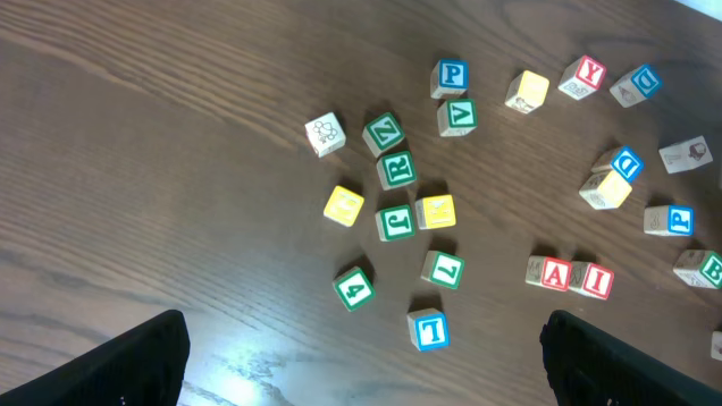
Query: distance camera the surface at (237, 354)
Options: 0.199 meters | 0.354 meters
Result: 0.354 meters
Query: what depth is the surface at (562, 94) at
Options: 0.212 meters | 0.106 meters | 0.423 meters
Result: 0.423 meters
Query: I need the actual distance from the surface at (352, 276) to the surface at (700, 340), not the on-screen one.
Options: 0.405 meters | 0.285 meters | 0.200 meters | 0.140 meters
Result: 0.405 meters
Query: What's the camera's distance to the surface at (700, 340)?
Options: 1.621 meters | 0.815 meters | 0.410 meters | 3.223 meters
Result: 0.410 meters
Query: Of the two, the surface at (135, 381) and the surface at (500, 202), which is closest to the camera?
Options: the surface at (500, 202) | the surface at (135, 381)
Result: the surface at (135, 381)
